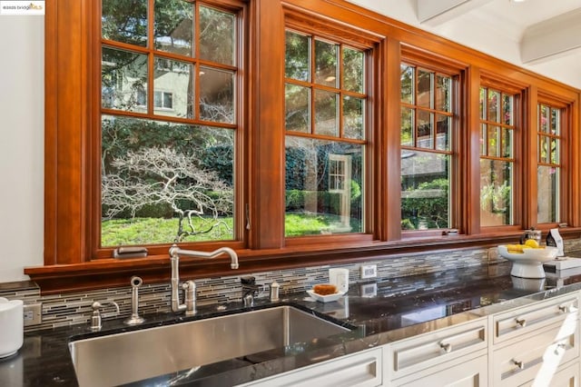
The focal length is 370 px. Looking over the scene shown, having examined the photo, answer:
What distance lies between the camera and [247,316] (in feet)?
5.22

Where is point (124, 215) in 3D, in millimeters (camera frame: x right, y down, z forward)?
(-691, 93, 1555)

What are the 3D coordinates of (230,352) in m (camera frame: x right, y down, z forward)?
(-0.25, 0.66, 1.55)

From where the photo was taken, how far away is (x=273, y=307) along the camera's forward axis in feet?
5.48

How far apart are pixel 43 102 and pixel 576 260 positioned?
332cm

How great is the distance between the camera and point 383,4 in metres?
2.24

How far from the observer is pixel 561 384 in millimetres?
2066

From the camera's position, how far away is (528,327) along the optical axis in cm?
187

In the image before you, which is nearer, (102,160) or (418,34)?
(102,160)

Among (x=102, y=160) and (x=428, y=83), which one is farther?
(x=428, y=83)

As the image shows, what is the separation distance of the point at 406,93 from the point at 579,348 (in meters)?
1.86

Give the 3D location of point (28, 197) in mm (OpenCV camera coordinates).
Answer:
(-919, 14, 1308)

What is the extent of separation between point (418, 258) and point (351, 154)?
2.66 feet

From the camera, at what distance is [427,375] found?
1.44 meters

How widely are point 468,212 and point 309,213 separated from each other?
4.47 ft

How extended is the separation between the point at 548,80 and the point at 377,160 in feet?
7.50

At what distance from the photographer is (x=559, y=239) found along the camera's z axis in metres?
2.94

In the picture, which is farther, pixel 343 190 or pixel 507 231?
pixel 507 231

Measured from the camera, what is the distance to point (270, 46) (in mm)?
1832

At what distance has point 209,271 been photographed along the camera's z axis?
1.65 m

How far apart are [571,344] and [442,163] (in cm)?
133

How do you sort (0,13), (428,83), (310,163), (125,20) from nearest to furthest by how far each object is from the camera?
(0,13) → (125,20) → (310,163) → (428,83)

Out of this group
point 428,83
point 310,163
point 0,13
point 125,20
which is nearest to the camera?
point 0,13
